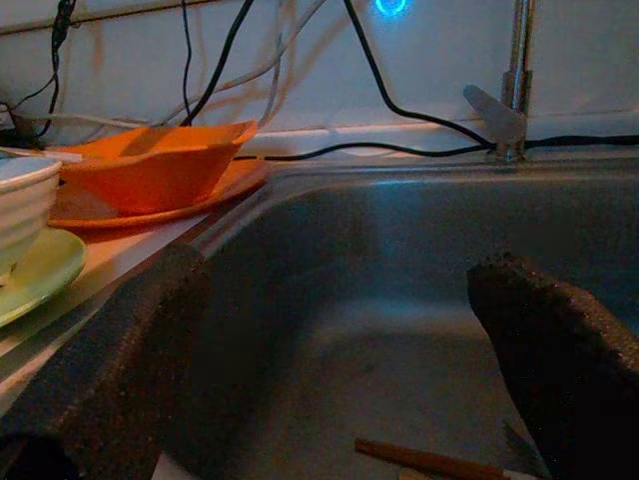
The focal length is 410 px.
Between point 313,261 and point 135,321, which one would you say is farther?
point 313,261

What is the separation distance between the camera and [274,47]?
1.528 ft

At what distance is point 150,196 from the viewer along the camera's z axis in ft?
1.04

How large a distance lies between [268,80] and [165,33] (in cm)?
14.2

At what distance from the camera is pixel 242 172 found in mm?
410

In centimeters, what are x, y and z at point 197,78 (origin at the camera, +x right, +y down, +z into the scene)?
(-15.4, -19.6, 50.0)

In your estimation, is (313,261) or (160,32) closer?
(313,261)

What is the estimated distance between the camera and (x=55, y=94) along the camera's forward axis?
0.57 meters

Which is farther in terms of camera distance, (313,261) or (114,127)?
(114,127)

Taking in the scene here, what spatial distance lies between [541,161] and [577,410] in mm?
392

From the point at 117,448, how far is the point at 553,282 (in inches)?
3.18

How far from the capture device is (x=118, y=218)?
0.32m

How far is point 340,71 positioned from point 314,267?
23.3 cm

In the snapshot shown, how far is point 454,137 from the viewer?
451 millimetres

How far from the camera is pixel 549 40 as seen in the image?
1.313 ft

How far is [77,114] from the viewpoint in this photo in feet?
1.87

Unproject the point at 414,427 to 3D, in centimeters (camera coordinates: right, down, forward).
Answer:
(7.8, 15.9, 32.1)
